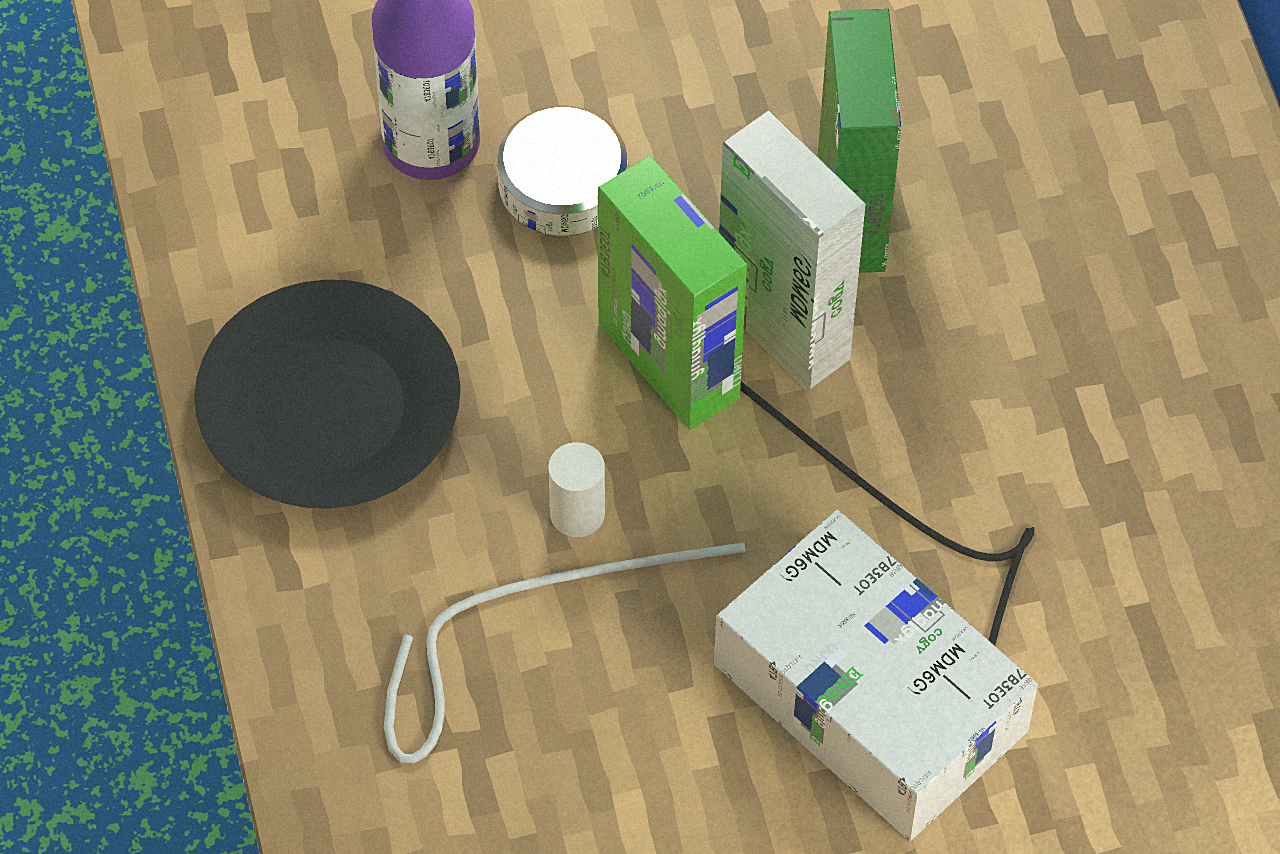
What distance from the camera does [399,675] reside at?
250.4 centimetres

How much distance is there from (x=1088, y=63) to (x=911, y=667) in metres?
0.51

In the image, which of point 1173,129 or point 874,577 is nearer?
point 874,577

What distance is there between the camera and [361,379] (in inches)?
102.76

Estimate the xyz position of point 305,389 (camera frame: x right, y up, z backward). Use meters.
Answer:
(-0.214, 0.024, -2.606)

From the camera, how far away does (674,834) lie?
8.061 feet

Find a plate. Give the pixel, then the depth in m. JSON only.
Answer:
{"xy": [327, 394], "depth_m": 2.604}

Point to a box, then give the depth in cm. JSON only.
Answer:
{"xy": [670, 292], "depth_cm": 248.7}

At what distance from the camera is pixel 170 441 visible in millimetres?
2592

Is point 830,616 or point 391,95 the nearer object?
point 830,616

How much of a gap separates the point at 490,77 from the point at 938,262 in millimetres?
329

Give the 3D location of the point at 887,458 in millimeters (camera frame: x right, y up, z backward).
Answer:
(157, -20, -2588)

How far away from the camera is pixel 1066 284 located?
265.4cm

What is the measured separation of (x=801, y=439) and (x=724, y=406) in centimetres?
5.4

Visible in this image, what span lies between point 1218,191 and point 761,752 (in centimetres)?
51.3

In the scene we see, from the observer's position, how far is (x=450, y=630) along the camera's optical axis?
2.52 meters

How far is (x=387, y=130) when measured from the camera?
8.746 feet

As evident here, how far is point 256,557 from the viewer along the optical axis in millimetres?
2550
